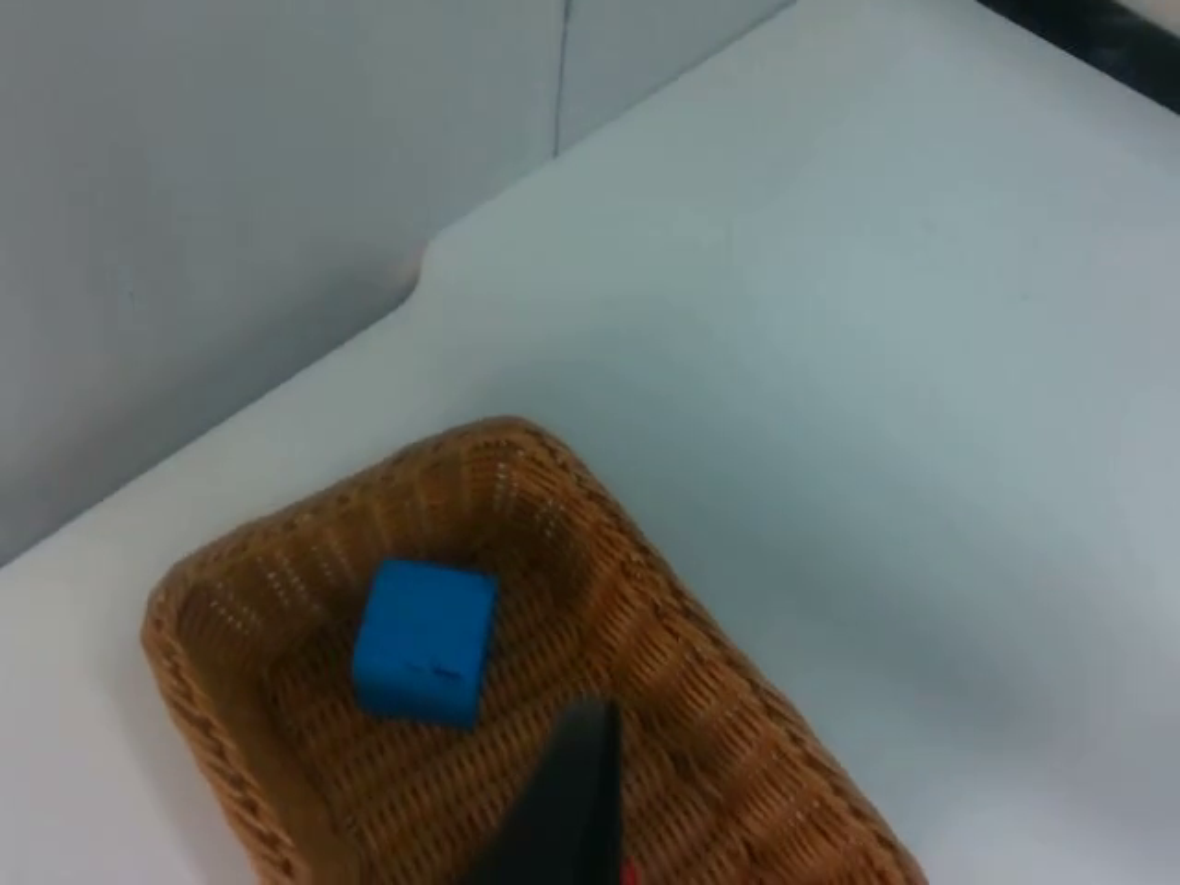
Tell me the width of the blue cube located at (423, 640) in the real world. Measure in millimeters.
52
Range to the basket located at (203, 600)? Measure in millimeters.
464
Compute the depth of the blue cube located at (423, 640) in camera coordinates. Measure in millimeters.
452
